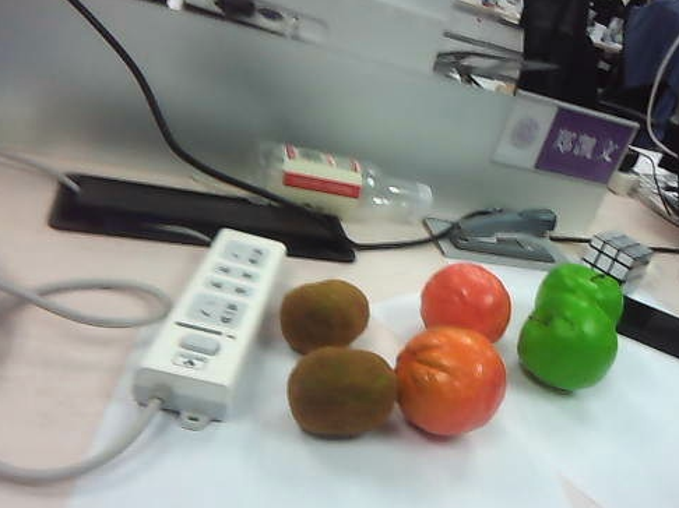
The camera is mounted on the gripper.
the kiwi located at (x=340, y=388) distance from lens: 15.1 inches
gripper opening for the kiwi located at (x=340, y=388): 2.6 inches
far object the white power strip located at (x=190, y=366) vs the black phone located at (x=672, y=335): the black phone
